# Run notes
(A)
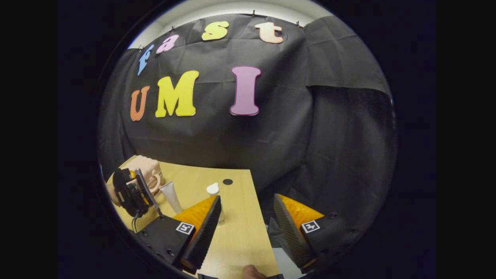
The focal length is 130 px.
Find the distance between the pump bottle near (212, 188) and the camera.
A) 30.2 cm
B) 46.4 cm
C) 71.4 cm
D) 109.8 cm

A) 30.2 cm

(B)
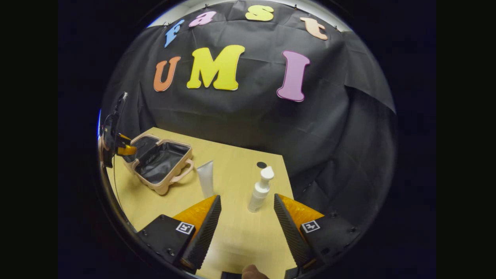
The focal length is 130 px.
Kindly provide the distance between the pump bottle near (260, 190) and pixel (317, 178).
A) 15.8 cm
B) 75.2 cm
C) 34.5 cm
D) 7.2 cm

B) 75.2 cm

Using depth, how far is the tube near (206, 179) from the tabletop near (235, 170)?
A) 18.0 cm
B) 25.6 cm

B) 25.6 cm

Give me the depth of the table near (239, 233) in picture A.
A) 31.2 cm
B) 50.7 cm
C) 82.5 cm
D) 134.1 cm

A) 31.2 cm

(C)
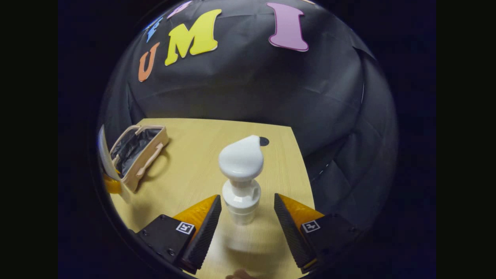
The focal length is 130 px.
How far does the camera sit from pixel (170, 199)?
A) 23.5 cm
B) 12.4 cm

A) 23.5 cm

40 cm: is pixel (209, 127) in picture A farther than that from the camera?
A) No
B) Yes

B) Yes

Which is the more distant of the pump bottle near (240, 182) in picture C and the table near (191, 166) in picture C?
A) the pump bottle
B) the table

B) the table

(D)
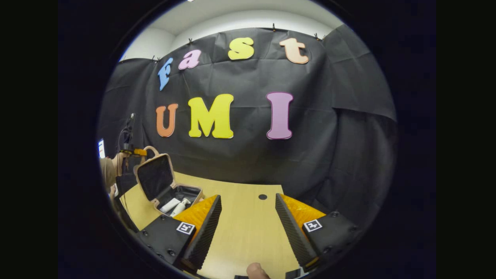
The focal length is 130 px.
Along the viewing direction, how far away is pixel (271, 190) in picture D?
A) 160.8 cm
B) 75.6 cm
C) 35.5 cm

B) 75.6 cm

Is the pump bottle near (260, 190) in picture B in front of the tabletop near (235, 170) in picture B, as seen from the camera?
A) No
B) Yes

B) Yes

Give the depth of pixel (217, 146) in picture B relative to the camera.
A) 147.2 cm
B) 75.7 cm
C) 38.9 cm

B) 75.7 cm

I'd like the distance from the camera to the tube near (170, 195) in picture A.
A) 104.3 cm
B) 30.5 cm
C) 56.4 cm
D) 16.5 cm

B) 30.5 cm

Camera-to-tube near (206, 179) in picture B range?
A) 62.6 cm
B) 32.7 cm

B) 32.7 cm

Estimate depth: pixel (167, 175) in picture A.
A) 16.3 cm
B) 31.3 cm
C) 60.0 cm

C) 60.0 cm

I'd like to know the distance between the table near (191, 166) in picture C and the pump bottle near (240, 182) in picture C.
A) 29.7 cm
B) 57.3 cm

A) 29.7 cm

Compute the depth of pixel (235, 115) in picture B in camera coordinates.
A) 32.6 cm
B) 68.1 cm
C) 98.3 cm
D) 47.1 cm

B) 68.1 cm

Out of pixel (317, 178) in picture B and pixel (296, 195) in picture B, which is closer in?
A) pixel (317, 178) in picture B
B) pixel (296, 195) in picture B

A) pixel (317, 178) in picture B

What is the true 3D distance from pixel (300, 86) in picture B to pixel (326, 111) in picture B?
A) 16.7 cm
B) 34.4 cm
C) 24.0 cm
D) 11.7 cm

C) 24.0 cm

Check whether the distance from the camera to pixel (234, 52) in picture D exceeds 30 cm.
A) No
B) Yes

B) Yes

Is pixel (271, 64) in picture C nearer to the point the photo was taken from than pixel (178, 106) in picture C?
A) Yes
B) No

A) Yes

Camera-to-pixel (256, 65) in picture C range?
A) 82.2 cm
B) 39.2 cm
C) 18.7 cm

B) 39.2 cm

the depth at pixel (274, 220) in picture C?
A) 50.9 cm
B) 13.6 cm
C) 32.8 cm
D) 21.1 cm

D) 21.1 cm

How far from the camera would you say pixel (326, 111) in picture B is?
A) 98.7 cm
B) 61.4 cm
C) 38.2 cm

B) 61.4 cm

